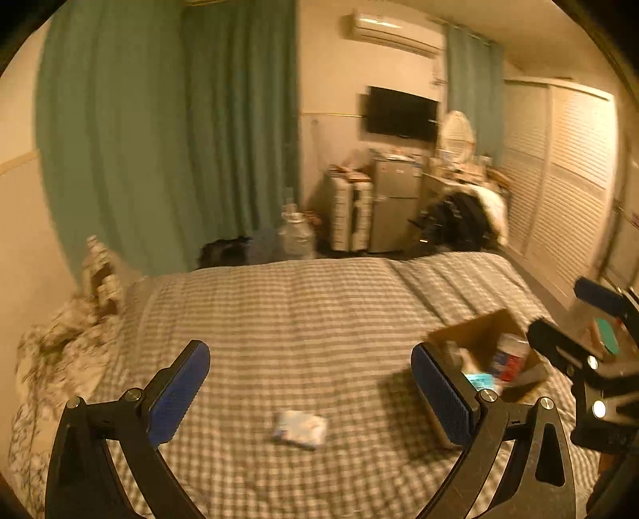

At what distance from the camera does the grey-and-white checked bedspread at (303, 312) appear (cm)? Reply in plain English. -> From the viewpoint of this photo, the grey-and-white checked bedspread at (303, 312) is 54 centimeters away.
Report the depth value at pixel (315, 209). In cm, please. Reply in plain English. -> Measured from the camera, pixel (315, 209) is 221 centimeters away.
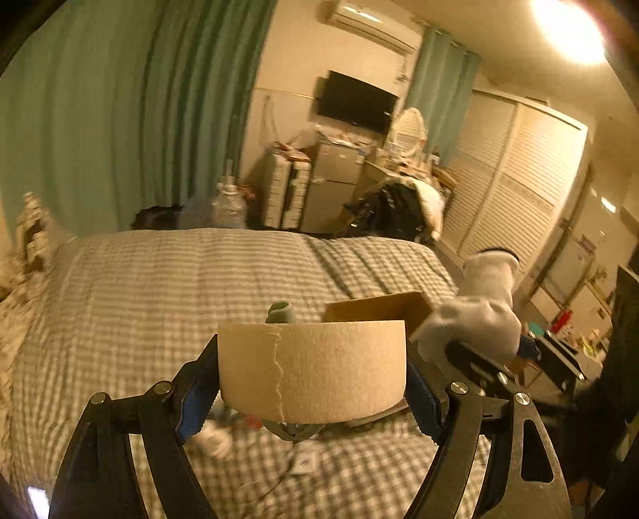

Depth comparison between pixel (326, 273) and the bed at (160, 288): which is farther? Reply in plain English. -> As for pixel (326, 273) and the bed at (160, 288), the farther away is pixel (326, 273).
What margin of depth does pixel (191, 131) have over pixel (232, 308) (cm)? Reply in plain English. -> Depth-wise, pixel (191, 131) exceeds pixel (232, 308) by 119 centimeters.
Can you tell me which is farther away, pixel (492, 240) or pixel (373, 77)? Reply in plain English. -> In terms of distance to the camera, between pixel (492, 240) and pixel (373, 77) the larger belongs to pixel (492, 240).
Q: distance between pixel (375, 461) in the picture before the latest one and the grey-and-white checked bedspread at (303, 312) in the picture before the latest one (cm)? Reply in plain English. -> Pixel (375, 461) in the picture before the latest one and the grey-and-white checked bedspread at (303, 312) in the picture before the latest one are 34 centimeters apart.
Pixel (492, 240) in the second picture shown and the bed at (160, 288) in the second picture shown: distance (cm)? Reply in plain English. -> Pixel (492, 240) in the second picture shown and the bed at (160, 288) in the second picture shown sit about 265 centimeters from each other.
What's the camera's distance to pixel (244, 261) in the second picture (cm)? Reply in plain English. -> Measured from the camera, pixel (244, 261) in the second picture is 57 centimeters away.
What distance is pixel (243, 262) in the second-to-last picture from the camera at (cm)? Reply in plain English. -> Seen from the camera, pixel (243, 262) in the second-to-last picture lies at a depth of 186 centimeters.
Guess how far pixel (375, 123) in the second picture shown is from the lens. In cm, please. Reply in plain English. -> The z-distance from the camera to pixel (375, 123) in the second picture shown is 194 centimeters.
